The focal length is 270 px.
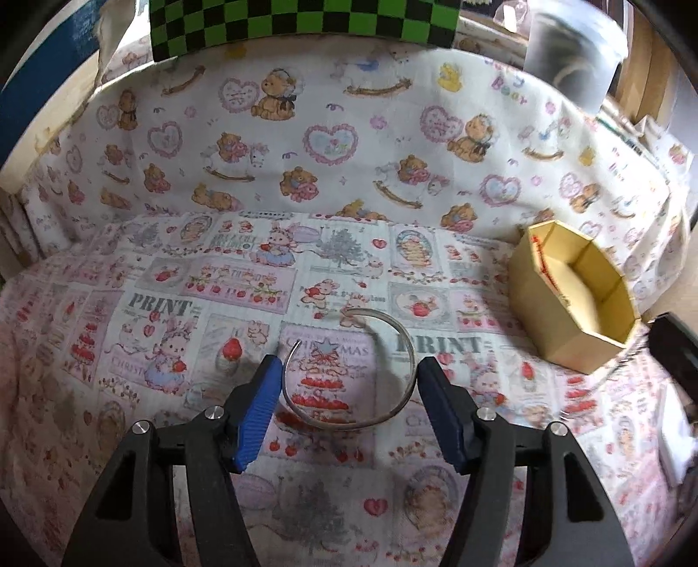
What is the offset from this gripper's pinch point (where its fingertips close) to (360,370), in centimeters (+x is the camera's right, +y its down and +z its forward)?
(0.7, 0.6, 0.3)

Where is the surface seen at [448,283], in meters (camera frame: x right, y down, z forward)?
(0.069, -0.005, 0.174)

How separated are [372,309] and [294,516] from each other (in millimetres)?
119

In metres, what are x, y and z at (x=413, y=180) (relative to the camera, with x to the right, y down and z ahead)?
(0.048, -0.080, 0.179)

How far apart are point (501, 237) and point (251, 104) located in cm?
22.5

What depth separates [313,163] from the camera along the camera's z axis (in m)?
0.172

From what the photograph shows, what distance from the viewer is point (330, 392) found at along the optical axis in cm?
12.5

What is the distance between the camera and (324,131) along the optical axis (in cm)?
15.3

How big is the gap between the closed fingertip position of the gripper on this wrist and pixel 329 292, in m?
0.047

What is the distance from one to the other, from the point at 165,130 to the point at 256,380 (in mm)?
191

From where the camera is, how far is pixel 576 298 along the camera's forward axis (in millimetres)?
171

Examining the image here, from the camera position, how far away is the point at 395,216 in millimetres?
205

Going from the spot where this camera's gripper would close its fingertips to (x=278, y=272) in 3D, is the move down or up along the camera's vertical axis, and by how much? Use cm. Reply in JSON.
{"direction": "up", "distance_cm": 4.7}

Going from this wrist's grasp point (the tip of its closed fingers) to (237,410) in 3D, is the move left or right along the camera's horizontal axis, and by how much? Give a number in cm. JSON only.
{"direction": "left", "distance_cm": 3.6}

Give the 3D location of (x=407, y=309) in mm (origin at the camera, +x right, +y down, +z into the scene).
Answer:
(37, 11, 159)

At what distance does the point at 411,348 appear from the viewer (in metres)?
0.142

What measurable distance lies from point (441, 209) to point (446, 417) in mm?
163

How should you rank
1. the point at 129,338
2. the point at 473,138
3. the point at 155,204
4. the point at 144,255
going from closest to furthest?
the point at 129,338, the point at 473,138, the point at 144,255, the point at 155,204

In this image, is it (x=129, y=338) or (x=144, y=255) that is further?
(x=144, y=255)

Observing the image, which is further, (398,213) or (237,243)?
(398,213)

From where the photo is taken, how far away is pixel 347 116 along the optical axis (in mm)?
144

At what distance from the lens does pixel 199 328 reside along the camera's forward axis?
134 millimetres

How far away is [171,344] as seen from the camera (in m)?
0.125

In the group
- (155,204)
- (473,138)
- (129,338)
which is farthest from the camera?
(155,204)

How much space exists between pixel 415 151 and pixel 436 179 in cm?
2.7

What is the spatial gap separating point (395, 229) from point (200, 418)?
0.179 meters
